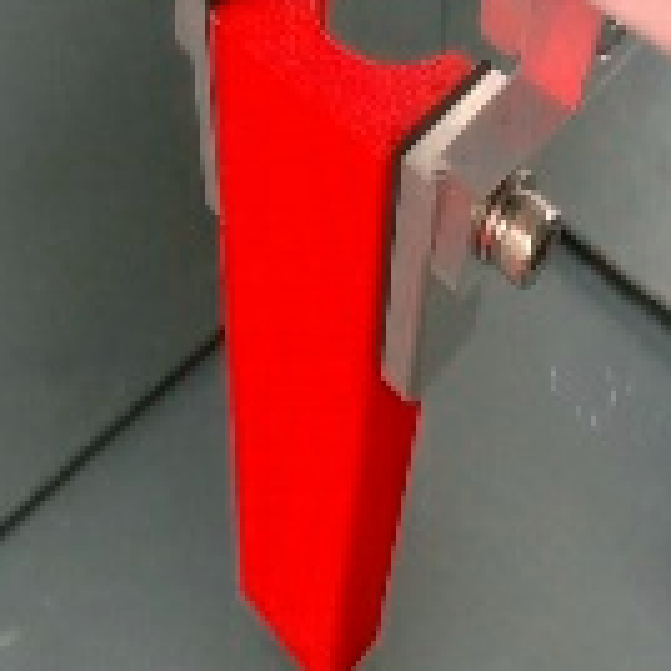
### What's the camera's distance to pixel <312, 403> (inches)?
6.2

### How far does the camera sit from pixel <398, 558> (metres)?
0.295

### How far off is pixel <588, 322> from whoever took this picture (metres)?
0.359

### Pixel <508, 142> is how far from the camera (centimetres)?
10.9

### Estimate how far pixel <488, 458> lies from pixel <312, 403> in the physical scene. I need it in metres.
0.178

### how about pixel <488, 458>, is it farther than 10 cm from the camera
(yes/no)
Yes.

